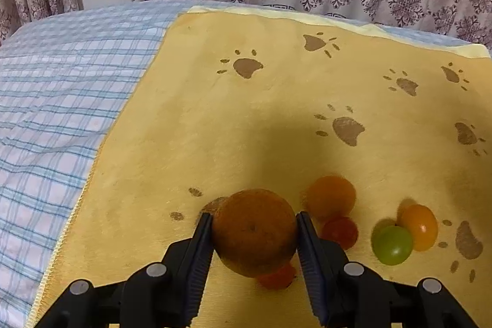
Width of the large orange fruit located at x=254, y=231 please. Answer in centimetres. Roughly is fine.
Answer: 3
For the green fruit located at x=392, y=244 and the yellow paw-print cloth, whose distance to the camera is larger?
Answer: yellow paw-print cloth
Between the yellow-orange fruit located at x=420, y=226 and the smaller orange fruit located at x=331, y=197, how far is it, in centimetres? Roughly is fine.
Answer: 8
